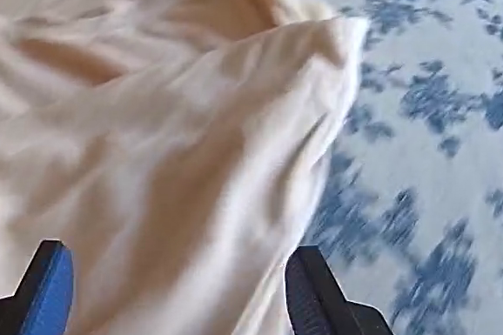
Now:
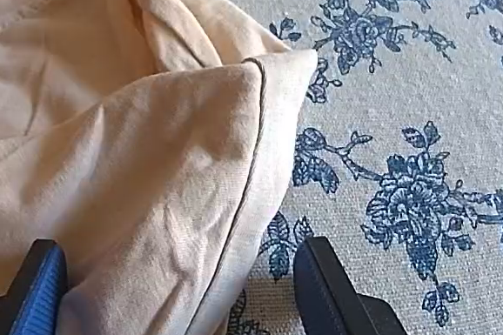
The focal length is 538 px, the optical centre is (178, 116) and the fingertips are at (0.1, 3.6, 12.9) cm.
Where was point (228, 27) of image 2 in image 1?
[314, 8]
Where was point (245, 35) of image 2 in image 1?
[324, 12]
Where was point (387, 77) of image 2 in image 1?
[410, 37]
